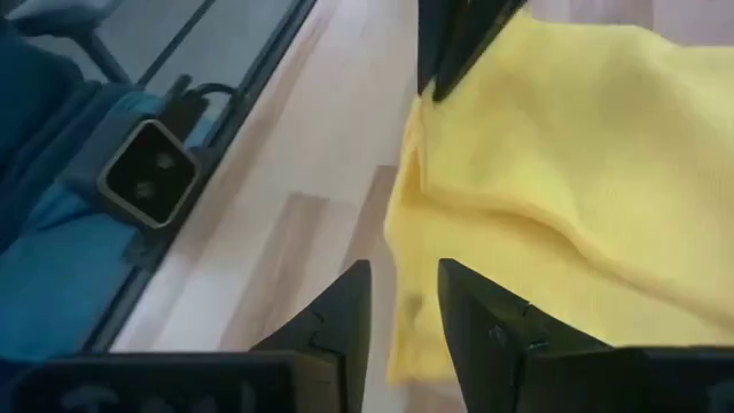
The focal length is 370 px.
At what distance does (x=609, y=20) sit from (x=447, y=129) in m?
0.139

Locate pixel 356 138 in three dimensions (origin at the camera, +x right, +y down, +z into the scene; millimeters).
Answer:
(-8, -41, 219)

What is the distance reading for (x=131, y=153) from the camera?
0.174 meters

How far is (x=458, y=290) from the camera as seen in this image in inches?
3.41

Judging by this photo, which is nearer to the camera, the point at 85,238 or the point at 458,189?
the point at 458,189

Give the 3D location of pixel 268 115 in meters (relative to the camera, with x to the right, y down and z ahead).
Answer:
(-0.066, -0.061, 0.244)

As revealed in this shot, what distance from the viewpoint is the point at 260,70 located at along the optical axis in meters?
0.270

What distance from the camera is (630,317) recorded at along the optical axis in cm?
14.2

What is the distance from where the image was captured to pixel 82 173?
0.537 feet

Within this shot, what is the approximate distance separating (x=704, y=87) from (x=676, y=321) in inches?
4.67

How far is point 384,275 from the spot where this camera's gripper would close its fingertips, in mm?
65

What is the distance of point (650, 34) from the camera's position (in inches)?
7.91

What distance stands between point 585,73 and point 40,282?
0.551 metres

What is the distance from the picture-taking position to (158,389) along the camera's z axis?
0.036 metres

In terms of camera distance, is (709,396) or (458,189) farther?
(458,189)

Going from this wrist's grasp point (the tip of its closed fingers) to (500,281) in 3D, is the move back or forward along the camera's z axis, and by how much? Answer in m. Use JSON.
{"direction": "forward", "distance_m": 0.046}

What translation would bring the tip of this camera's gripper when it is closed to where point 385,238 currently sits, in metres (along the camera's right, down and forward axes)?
(-0.003, -0.005, 0.060)

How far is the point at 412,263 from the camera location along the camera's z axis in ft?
0.538

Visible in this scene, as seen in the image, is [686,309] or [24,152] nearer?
[686,309]

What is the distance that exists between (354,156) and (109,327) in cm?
15.3

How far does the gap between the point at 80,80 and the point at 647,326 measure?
695 mm

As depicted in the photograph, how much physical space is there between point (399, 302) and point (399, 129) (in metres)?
0.104

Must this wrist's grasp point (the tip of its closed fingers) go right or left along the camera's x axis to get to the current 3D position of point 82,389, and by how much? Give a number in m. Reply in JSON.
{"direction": "left", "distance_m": 0.039}

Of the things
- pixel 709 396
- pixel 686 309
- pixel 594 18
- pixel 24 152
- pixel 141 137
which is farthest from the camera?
pixel 24 152

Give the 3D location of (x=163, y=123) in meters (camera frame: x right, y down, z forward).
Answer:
(-0.109, -0.045, 0.197)

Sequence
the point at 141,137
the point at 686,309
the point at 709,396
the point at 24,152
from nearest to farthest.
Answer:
the point at 709,396 < the point at 686,309 < the point at 141,137 < the point at 24,152

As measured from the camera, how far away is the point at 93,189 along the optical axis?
6.37 inches
